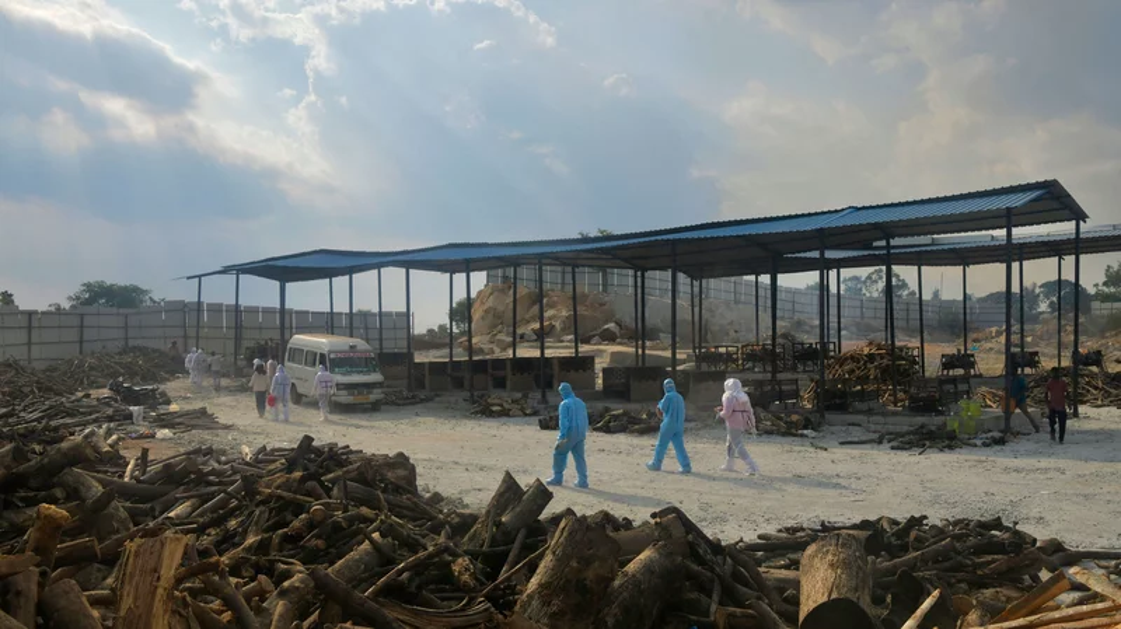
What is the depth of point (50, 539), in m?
4.117
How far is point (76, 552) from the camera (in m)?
5.045
